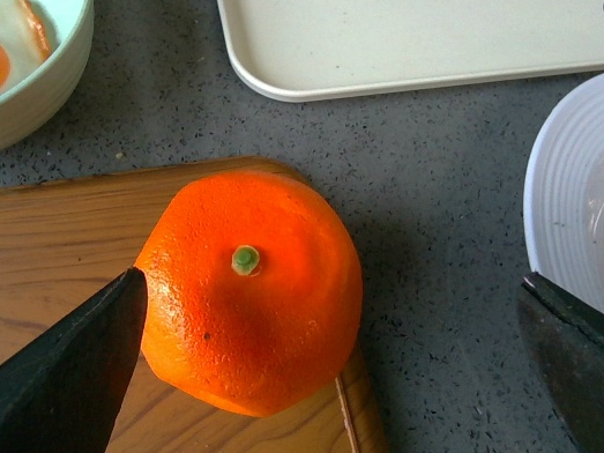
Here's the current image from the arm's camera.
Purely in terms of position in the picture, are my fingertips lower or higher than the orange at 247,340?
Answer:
higher
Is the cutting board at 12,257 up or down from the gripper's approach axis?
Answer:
down
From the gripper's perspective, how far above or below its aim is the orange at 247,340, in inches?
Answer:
0.9 down
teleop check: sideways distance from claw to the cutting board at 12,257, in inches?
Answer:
4.4 left
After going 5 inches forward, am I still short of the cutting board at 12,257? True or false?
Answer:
false
